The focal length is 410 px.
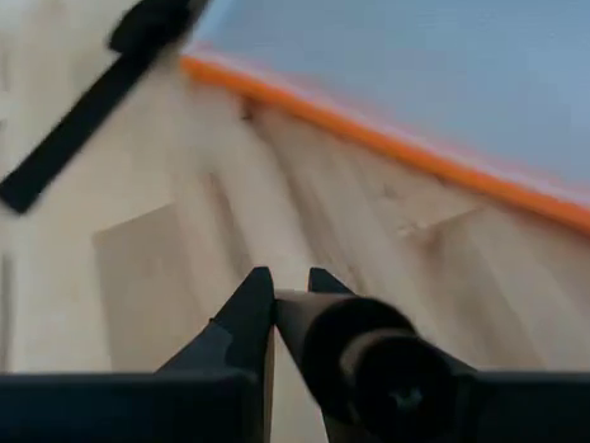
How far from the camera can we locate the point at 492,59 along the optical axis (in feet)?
0.703

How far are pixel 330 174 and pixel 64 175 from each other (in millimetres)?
141

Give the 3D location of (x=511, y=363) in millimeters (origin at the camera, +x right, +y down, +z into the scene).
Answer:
(75, 50, 151)

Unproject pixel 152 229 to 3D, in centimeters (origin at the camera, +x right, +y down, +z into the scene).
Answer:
(-6.8, 0.4, 19.0)

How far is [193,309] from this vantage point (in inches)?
6.69

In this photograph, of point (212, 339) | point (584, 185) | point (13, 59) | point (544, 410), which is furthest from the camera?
point (13, 59)

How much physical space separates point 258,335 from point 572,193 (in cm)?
16.1

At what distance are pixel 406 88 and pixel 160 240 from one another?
143mm

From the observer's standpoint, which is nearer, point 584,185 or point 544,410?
point 544,410

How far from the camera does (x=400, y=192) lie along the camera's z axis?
18.6cm

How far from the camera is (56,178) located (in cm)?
20.9

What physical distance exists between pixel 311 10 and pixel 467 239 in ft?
0.529

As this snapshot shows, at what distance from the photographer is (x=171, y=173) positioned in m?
0.203

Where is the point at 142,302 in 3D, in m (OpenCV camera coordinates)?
(-0.066, 0.035, 0.173)

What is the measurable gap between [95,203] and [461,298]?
0.172 metres

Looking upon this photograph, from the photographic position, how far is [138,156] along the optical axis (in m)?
0.210

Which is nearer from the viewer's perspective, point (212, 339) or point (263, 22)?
point (212, 339)

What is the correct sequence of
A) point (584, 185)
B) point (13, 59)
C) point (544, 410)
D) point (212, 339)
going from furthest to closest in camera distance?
point (13, 59) → point (584, 185) → point (212, 339) → point (544, 410)

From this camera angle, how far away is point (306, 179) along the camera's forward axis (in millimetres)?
194

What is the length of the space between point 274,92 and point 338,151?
4.7 cm

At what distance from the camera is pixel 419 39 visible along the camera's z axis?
0.226 m

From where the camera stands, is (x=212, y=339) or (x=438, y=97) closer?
(x=212, y=339)

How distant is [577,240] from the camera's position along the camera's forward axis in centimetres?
17.0
